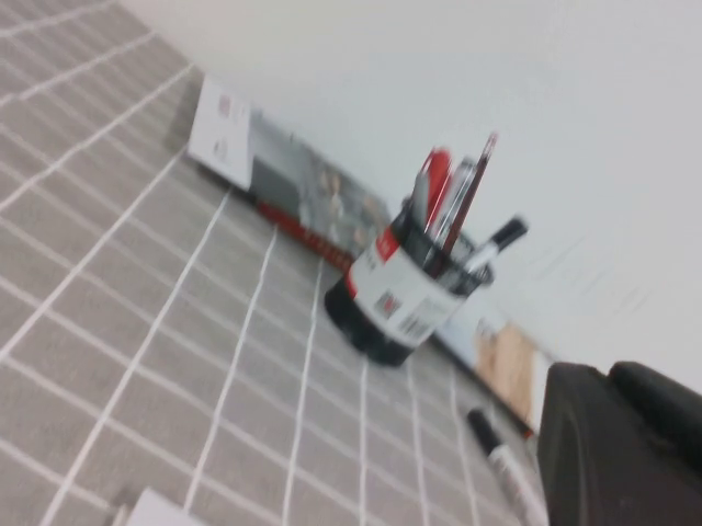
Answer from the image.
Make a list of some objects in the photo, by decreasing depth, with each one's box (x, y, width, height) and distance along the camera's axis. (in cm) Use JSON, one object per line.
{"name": "brown cardboard piece", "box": [475, 323, 61, 99], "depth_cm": 65.8}
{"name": "magazine", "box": [189, 77, 201, 191], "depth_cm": 61.0}
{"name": "white object", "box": [188, 76, 63, 112], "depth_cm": 57.7}
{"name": "dark red pencil", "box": [443, 133, 55, 121], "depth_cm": 50.8}
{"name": "red pen", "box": [424, 148, 27, 81], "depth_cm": 50.0}
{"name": "white object", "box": [463, 241, 37, 32], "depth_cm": 49.0}
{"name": "white object", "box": [487, 444, 61, 82], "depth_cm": 47.9}

